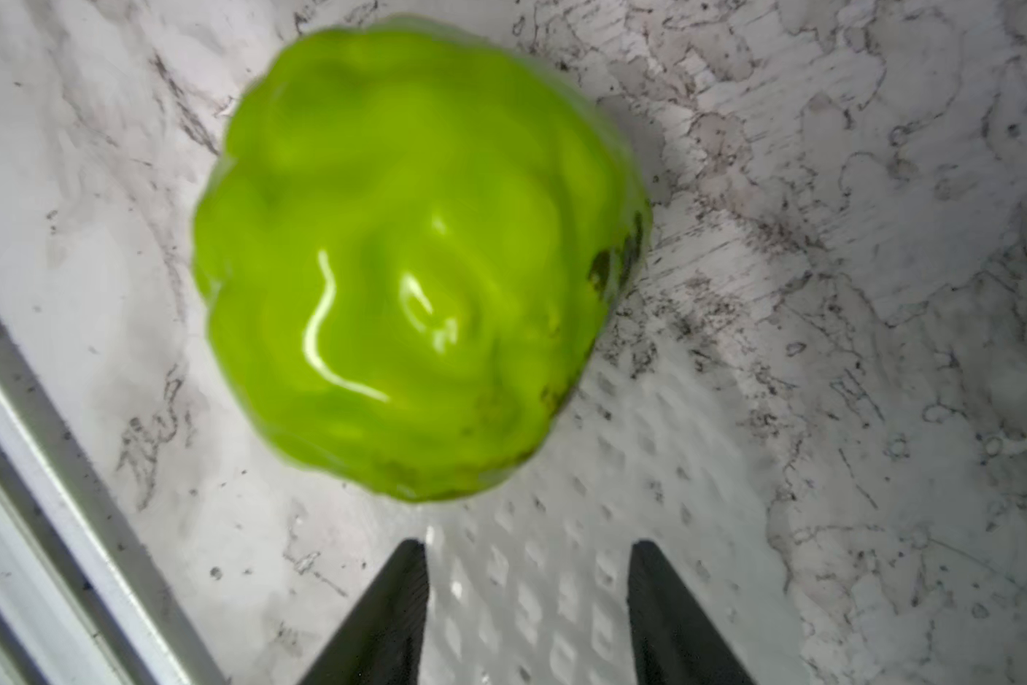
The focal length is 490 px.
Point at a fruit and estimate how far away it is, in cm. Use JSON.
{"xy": [408, 249], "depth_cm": 6.6}
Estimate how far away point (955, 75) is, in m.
0.13
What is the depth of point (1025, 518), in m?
0.14
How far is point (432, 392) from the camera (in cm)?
6.7
